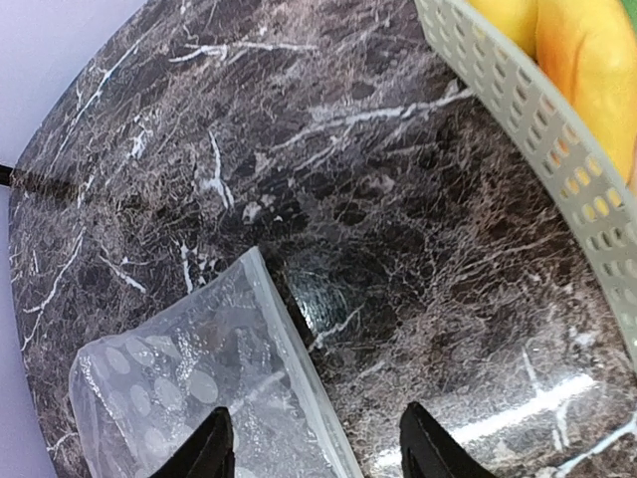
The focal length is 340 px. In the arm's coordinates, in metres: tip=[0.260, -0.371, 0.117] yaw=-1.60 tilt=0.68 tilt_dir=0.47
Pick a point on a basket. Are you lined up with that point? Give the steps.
Basket: at (571, 164)
Where the gripper would land, going straight down: (381, 360)
Error right in the picture: about 0.097 m
Error up in the picture: about 0.085 m
Picture right, in the arm's axes = (cos(yaw), sin(yaw)) = (cos(-1.60), sin(-1.60)) = (-0.029, -1.000)
Picture up, in the arm's axes = (-sin(yaw), cos(yaw)) = (1.000, -0.029)
Move = error right * picture right + error up * picture up = 0.097 * (-0.029, -1.000) + 0.085 * (1.000, -0.029) = (0.082, -0.099) m
Target = tip + move = (0.260, -0.371) + (0.082, -0.099) = (0.342, -0.470) m
Length of the move = sqrt(0.082^2 + (-0.099)^2) = 0.129 m
Lined up (within 0.02 m)? 0.129 >= 0.02, so no
